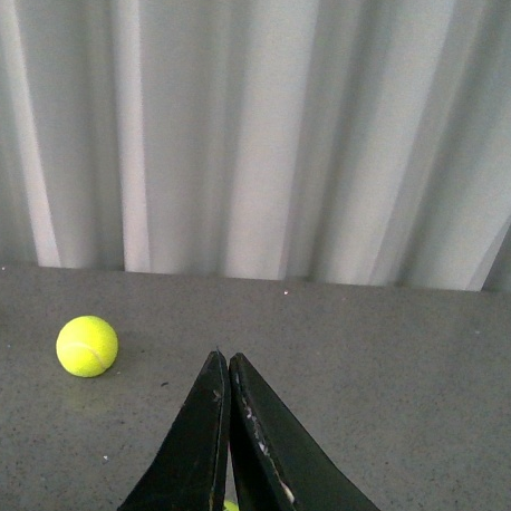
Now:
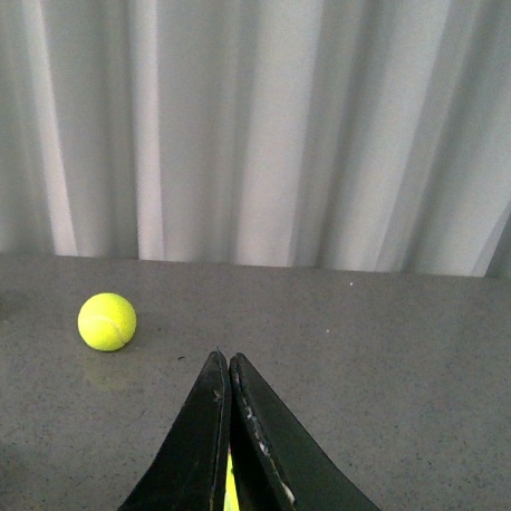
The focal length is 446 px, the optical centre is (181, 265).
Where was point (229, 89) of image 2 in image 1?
[218, 97]
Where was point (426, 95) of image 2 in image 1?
[425, 105]
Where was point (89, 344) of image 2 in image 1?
[68, 370]
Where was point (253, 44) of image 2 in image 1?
[243, 49]
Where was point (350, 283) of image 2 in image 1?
[343, 299]
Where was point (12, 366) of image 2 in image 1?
out of view
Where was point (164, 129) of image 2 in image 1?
[149, 139]
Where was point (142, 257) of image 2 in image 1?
[127, 268]
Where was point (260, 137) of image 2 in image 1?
[250, 147]
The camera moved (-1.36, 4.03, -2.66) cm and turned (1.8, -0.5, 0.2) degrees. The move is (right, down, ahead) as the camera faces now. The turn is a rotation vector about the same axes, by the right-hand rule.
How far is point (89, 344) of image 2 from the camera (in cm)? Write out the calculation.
Match in image 1: (68, 370)
Lens distortion: small
Without the rotation = (68, 370) rotated by (-1.8, 0.5, -0.2) degrees = (72, 385)
Shift in y = 385 − 344 = 41 px
Pixels from centre = 385 − 265 = 120 px
Depth = (focal length × move down − pixels from centre × move ahead) / shift = (446 × 4.03 − 120 × (-2.66)) / 41 = (1797.38 − (-319.2)) / 41 = 2116.58 / 41 = 51.6 cm
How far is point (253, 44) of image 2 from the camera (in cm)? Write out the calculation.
Match in image 1: (243, 49)
Lens distortion: small
Without the rotation = (243, 49) rotated by (-1.8, 0.5, -0.2) degrees = (245, 66)
Shift in y = 66 − 44 = 22 px
Pixels from centre = 66 − 265 = -199 px
Depth = (focal length × move down − pixels from centre × move ahead) / shift = (446 × 4.03 − (-199) × (-2.66)) / 22 = (1797.38 − 529.34) / 22 = 1268.04 / 22 = 57.6 cm
